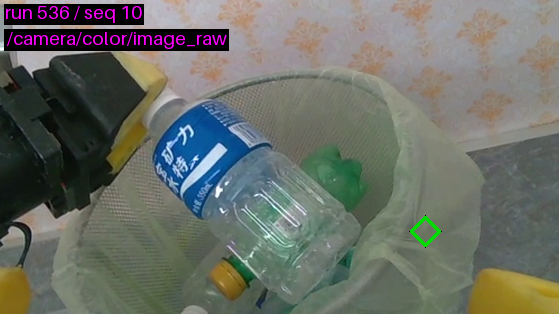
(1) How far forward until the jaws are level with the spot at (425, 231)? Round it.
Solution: 11 centimetres
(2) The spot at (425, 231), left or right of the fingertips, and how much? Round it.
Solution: right: 9 centimetres
